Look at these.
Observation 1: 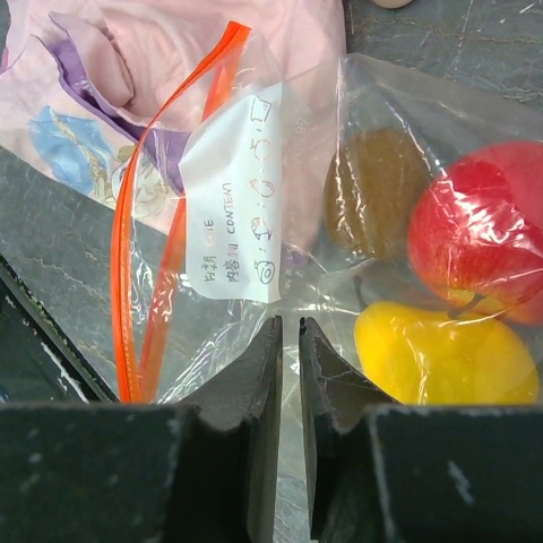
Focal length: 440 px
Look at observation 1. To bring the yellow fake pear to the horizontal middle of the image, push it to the left.
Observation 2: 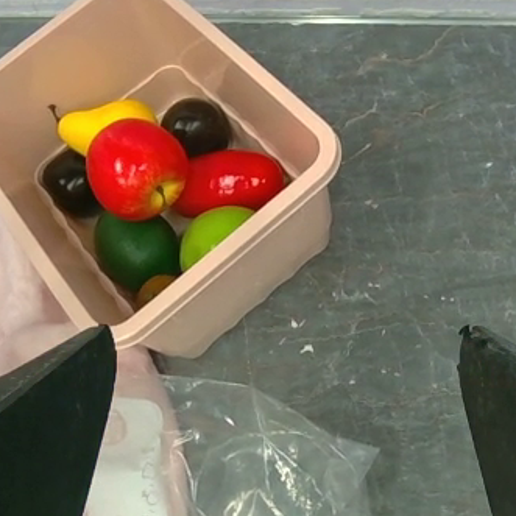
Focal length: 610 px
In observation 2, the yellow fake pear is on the left.
